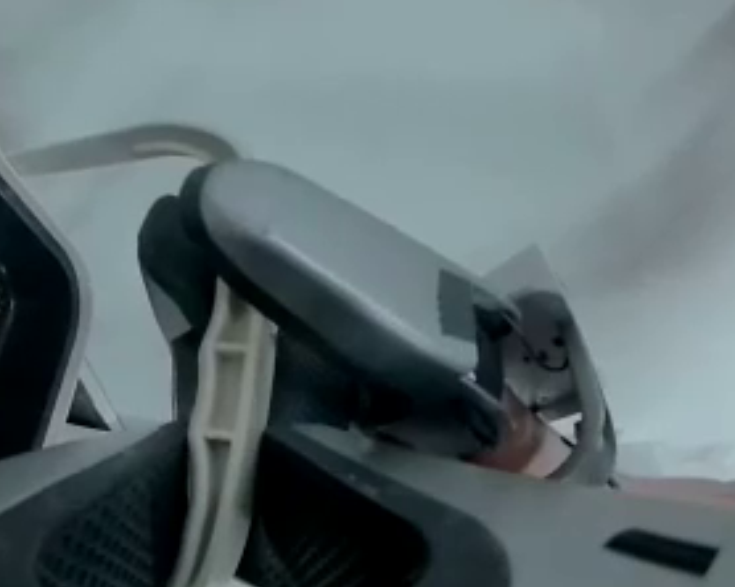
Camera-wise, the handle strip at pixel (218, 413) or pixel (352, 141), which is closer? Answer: The handle strip at pixel (218, 413) is nearer the lens.
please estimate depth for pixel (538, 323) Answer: Its depth is about 14.9 cm.
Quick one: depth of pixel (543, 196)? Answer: 29.6 cm, roughly.
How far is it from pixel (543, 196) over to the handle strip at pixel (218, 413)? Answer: 27.9 cm or so.
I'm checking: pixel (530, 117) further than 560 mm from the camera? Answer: no
